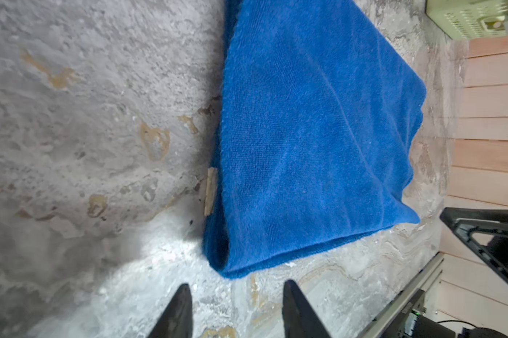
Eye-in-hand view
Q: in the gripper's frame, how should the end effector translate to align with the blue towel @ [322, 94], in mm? right 59 mm / up 49 mm
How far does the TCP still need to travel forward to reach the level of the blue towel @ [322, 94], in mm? approx. 101 mm
